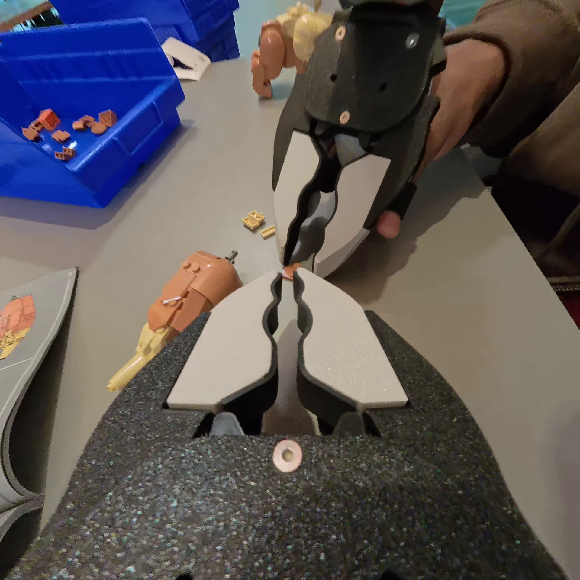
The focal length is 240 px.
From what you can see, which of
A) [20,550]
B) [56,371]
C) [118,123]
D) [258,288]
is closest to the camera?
[258,288]

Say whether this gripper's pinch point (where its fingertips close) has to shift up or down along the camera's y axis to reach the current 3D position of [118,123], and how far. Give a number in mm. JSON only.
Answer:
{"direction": "up", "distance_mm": 171}

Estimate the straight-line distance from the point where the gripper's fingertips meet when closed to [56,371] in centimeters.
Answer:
18.9

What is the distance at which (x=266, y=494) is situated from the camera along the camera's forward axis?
45 mm

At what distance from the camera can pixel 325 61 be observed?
141mm

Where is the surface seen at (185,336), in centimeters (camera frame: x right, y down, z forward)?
(-3.6, 1.6, 8.4)

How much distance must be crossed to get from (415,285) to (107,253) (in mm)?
280

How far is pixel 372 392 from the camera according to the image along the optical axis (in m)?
0.07

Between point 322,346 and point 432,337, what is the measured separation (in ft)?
0.39

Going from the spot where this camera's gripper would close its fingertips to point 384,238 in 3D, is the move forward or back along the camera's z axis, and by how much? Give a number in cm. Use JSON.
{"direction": "forward", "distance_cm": 6.4}

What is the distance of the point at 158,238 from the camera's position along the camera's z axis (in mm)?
241

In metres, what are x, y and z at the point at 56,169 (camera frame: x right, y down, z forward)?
(-0.215, -0.111, 0.224)

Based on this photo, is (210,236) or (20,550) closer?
(20,550)

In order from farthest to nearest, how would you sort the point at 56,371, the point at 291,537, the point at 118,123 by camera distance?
the point at 118,123
the point at 56,371
the point at 291,537

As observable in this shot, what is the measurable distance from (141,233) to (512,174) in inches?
13.28

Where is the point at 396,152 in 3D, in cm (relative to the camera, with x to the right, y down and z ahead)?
(6.0, -7.8, 13.8)

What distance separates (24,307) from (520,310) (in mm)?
388

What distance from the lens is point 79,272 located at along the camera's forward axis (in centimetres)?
22.9

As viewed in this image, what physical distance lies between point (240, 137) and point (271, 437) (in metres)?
0.36

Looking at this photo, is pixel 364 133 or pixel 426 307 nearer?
pixel 364 133

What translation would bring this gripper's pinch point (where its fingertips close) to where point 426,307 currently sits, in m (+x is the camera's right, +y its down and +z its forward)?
(0.098, 0.022, 0.029)

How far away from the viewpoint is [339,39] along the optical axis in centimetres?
13.6

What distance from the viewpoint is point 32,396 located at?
0.567 feet

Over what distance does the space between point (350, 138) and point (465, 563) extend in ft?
0.63

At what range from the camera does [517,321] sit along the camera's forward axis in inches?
6.32

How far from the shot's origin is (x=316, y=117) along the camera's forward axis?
15.0 centimetres

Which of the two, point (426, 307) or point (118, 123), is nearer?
point (426, 307)
